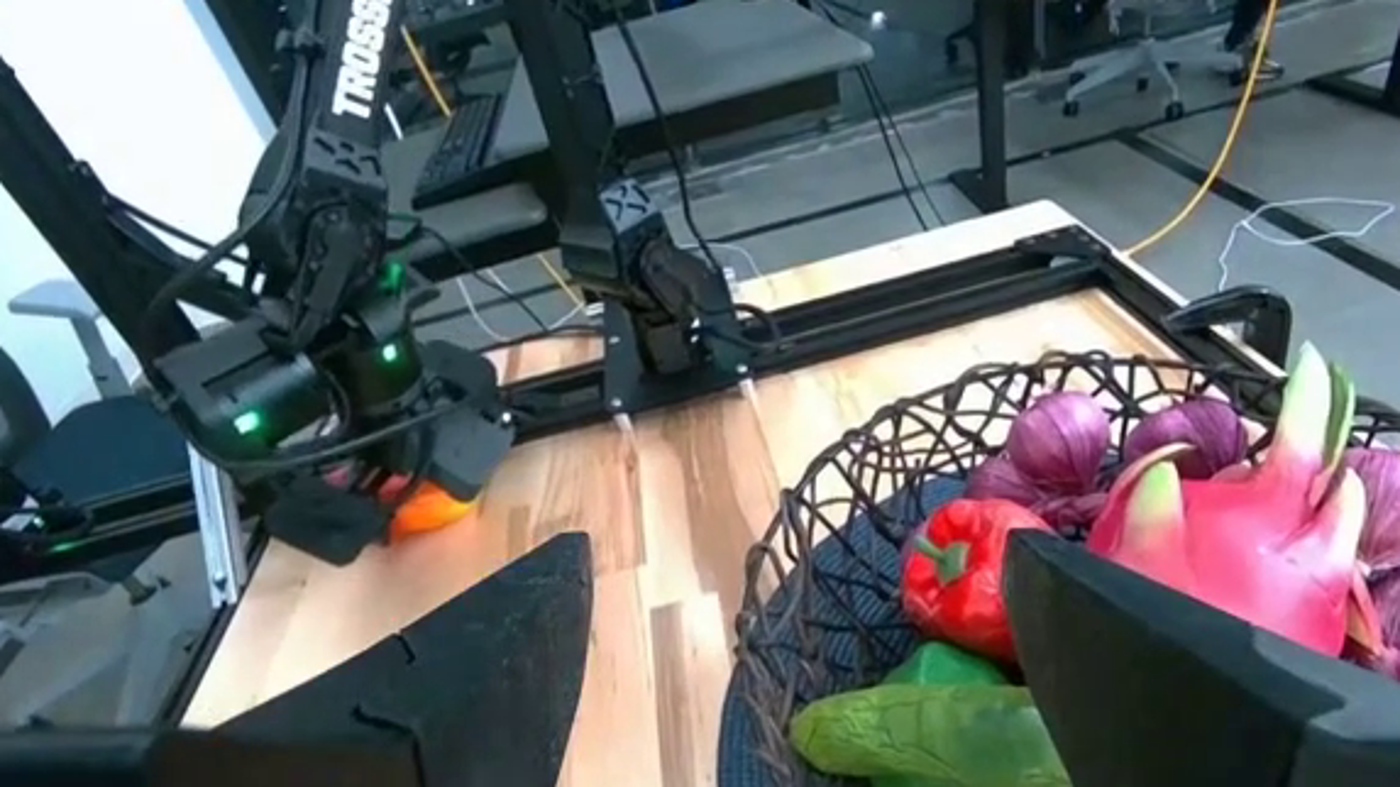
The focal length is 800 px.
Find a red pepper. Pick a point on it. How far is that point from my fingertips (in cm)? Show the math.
Where the fingertips would meet: pixel (810, 560), depth ≈ 10.9 cm
Red pepper: pixel (954, 607), depth ≈ 32.9 cm
Forward = object depth − fingertip depth = 32.9 − 10.9 = 22.0 cm
Right of the fingertips ≈ 8.1 cm
Down from the fingertips ≈ 5.7 cm
Straight-line distance = √(forward² + right² + down²) = √(22.0² + 8.1² + 5.7²) = 24.1 cm
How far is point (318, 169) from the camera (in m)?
0.40
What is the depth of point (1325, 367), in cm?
32.2
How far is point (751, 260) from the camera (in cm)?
279.9
